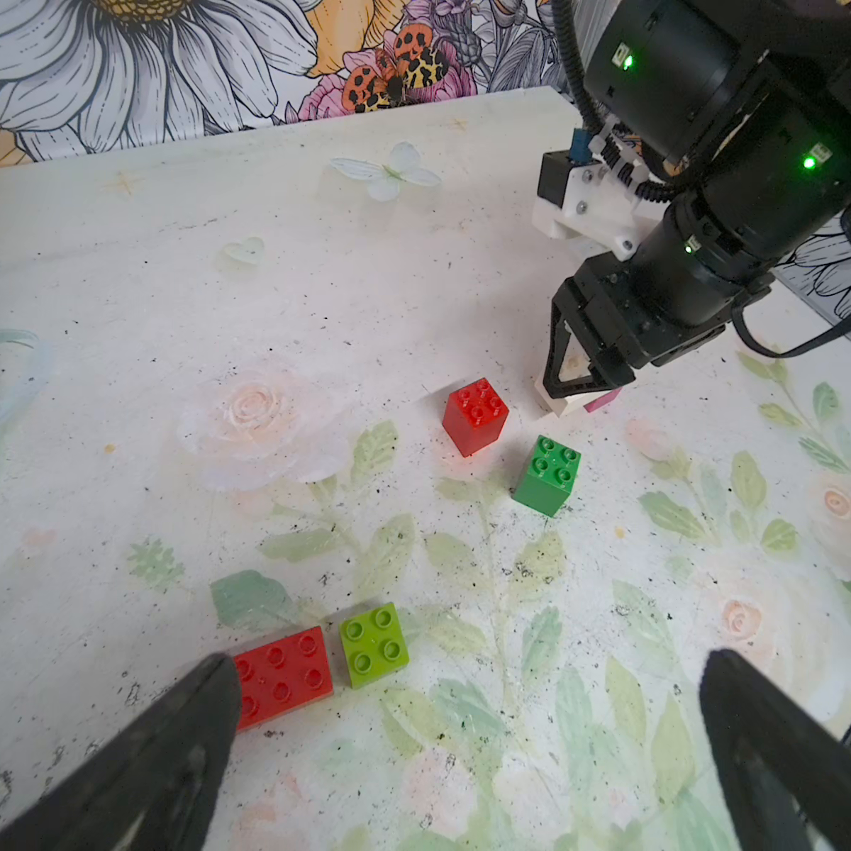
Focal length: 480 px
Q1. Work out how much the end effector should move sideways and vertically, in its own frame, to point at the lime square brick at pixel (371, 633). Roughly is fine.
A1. 6 cm left / 13 cm down

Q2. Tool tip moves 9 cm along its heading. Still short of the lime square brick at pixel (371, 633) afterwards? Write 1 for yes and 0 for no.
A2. 1

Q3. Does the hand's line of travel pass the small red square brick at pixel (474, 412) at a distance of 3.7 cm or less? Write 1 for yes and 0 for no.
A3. 0

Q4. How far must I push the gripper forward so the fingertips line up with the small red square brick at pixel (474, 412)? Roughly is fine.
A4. 23 cm

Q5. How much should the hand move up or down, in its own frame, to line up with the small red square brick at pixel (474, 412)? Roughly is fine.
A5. 6 cm down

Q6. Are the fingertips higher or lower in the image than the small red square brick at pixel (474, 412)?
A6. lower

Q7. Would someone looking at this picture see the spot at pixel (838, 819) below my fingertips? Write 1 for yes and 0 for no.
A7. 1

